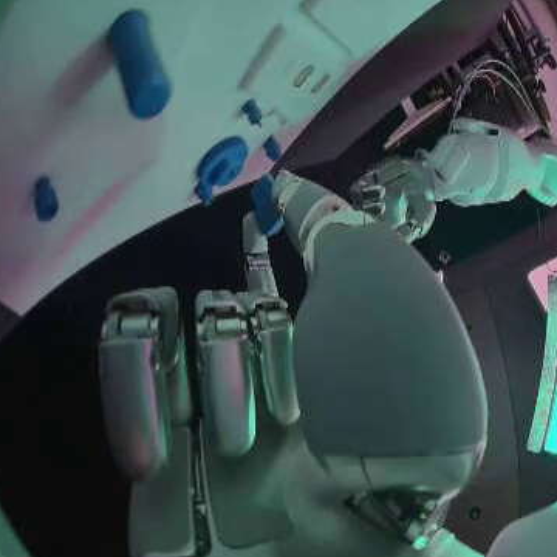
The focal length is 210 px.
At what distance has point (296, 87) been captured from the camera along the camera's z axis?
0.170m

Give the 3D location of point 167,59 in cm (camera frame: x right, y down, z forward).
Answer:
(-6.3, -9.2, 8.0)

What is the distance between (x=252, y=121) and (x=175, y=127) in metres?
0.070

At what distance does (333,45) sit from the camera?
0.134 m

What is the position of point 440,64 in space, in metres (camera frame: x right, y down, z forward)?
(0.366, -0.407, 0.289)

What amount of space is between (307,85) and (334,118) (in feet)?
0.600

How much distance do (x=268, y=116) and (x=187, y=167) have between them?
9.5 centimetres

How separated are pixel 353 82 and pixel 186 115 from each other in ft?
0.769

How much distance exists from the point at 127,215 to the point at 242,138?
13.3 cm

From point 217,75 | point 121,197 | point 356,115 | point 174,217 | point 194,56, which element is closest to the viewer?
point 194,56

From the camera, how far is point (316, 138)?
0.368 meters

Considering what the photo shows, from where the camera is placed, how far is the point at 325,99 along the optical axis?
0.240 m

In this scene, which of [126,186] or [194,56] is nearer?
[194,56]

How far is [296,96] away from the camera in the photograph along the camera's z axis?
18.7 cm

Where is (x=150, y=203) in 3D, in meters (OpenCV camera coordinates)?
(-0.134, -0.060, 0.192)

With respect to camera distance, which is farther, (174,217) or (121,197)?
(174,217)

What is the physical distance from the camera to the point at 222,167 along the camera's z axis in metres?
0.208

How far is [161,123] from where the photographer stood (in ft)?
0.388

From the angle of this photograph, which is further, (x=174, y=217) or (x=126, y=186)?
(x=174, y=217)

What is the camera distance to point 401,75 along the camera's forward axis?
0.273 m

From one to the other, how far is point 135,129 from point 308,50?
13.7cm

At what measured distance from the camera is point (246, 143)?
0.226 metres

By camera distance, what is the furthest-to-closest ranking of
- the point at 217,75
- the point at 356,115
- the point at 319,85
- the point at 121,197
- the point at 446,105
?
the point at 446,105, the point at 356,115, the point at 319,85, the point at 121,197, the point at 217,75
